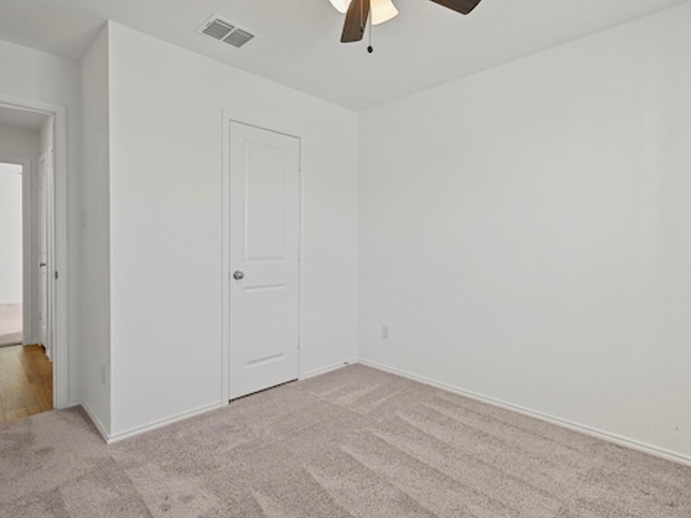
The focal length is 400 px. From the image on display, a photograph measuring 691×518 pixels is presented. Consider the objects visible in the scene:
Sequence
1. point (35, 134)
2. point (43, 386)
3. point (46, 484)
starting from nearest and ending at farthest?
point (46, 484)
point (43, 386)
point (35, 134)

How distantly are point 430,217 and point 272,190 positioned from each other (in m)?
1.33

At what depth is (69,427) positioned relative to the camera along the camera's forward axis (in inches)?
104

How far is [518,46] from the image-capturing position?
2.51 m

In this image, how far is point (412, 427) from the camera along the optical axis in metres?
2.55

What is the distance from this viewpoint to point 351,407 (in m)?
2.88

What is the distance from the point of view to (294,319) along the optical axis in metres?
3.46

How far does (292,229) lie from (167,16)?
1.68m

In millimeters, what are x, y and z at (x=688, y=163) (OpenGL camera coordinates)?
(1849, 513, -2021)

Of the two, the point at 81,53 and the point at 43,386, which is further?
the point at 43,386

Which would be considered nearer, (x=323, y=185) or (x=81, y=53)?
(x=81, y=53)

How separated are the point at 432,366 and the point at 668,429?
63.1 inches

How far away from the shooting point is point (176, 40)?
261 centimetres

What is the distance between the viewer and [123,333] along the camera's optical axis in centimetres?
252

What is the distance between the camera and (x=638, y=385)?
7.28ft

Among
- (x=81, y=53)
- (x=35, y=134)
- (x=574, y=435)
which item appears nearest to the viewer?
(x=574, y=435)

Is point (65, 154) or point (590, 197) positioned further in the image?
point (65, 154)

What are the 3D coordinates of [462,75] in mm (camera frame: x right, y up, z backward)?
(910, 1409, -2985)

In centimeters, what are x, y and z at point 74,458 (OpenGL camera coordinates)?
(-147, -109, -227)

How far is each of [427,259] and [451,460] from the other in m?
1.62

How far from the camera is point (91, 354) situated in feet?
9.18

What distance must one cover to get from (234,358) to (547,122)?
9.12ft

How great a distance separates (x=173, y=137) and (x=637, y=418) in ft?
11.0
